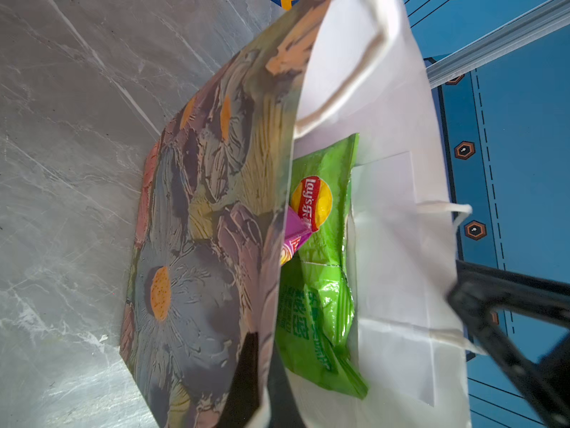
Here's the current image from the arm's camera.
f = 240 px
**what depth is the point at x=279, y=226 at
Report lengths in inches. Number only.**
2.9

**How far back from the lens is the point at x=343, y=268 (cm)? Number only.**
17.2

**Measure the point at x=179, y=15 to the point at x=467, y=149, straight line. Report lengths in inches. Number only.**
28.7

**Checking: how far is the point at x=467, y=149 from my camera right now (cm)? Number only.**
67.9

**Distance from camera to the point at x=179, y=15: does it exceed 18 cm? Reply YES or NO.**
YES.

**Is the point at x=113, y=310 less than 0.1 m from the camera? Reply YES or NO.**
NO.

